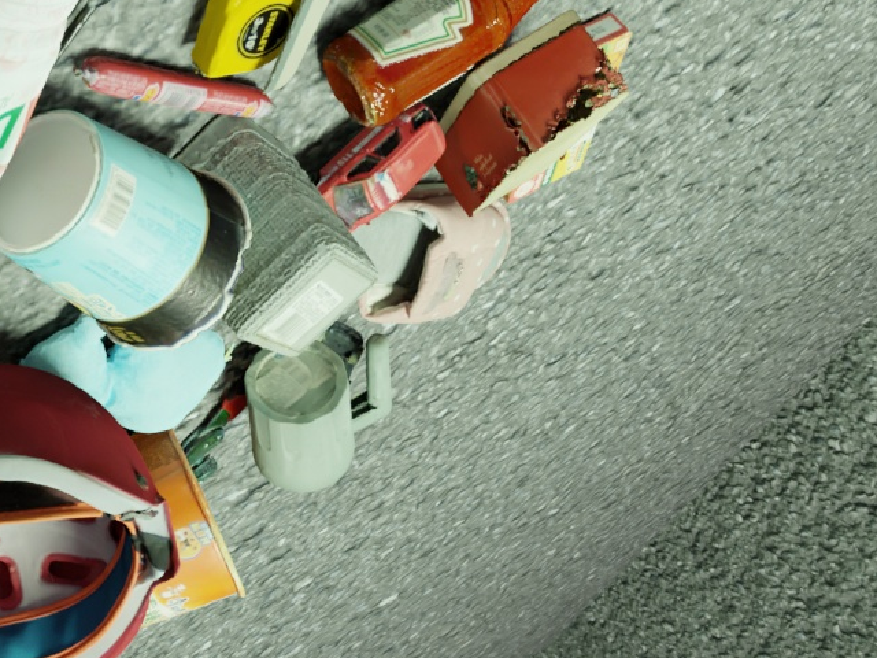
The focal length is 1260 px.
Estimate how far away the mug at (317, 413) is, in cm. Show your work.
Edges: (318, 342), (317, 490)
Real span ≈ 11.6 cm
Span in pixels = √((318 - 317)² + (490 - 342)²) = 148 px
Depth = focal length · real span / span in pixels = 1260 · 11.6 / 148 = 98.8 cm
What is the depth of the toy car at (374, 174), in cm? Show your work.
Edges: (329, 206), (436, 117)
Real span ≈ 9.0 cm
Span in pixels = √((436 - 329)² + (206 - 117)²) = 139 px
Depth = focal length · real span / span in pixels = 1260 · 9.0 / 139 = 81.6 cm
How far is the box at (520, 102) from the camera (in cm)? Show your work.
Edges: (435, 166), (621, 55)
Real span ≈ 14.3 cm
Span in pixels = √((621 - 435)² + (166 - 55)²) = 217 px
Depth = focal length · real span / span in pixels = 1260 · 14.3 / 217 = 83.0 cm
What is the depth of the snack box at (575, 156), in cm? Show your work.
Edges: (610, 10), (525, 197)
Real span ≈ 15.7 cm
Span in pixels = √((610 - 525)² + (197 - 10)²) = 205 px
Depth = focal length · real span / span in pixels = 1260 · 15.7 / 205 = 96.5 cm
